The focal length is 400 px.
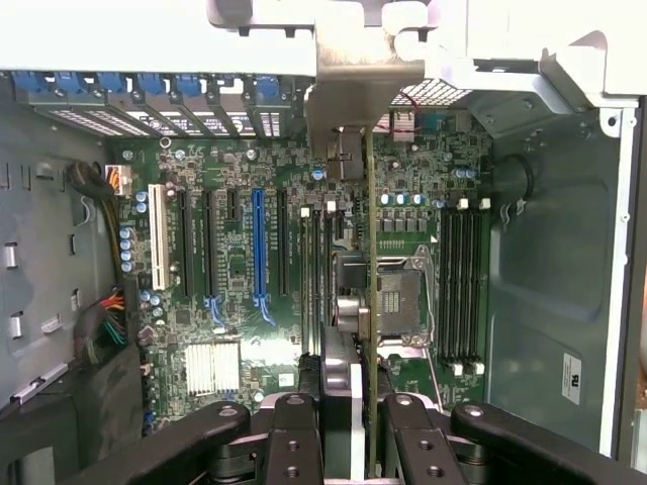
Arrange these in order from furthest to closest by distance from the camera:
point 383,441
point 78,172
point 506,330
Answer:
1. point 506,330
2. point 78,172
3. point 383,441

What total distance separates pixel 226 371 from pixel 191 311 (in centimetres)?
6.0

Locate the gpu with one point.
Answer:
(370, 302)

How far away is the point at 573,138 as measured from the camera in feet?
0.799

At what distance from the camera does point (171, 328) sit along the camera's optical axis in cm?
34.0

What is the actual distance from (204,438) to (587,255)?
23.8 centimetres

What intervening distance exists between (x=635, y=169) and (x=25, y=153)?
0.334 meters

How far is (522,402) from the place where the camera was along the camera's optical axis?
314mm

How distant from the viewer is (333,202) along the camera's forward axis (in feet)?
1.069

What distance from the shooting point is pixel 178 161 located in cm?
32.9

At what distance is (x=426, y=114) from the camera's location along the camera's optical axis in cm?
32.7

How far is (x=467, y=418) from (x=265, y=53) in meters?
0.170

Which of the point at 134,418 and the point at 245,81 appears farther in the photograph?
the point at 134,418

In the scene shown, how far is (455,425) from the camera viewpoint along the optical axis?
0.325 feet

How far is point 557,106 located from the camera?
8.47 inches

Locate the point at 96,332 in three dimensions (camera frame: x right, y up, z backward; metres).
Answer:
(-0.159, -0.060, -0.278)

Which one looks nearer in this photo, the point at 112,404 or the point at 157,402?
the point at 112,404

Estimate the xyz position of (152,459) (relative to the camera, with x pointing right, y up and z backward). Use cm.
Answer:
(-3.4, -4.3, -7.9)
